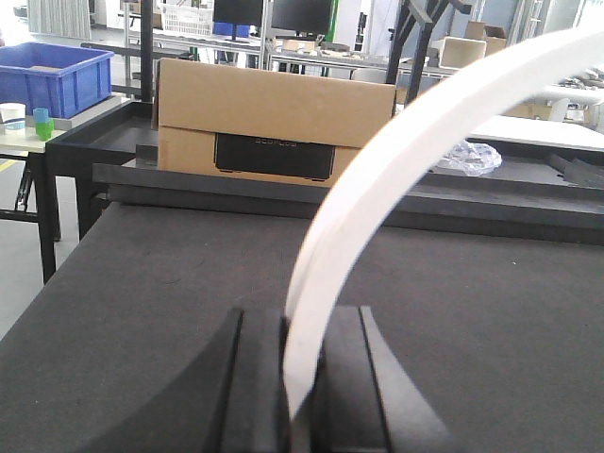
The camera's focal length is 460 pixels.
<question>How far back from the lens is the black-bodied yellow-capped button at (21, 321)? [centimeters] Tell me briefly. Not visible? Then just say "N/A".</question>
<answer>N/A</answer>
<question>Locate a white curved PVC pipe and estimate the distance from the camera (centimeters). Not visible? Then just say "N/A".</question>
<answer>(377, 179), 8.4 centimetres</answer>
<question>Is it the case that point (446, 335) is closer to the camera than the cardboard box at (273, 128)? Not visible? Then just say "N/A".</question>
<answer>yes</answer>
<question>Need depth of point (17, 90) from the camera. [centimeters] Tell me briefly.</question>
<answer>I'd say 130.3 centimetres.</answer>
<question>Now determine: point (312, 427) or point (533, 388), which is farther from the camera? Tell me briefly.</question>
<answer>Farther: point (533, 388)</answer>
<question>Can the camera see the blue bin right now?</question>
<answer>yes</answer>
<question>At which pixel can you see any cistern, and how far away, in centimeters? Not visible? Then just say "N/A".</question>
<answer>N/A</answer>
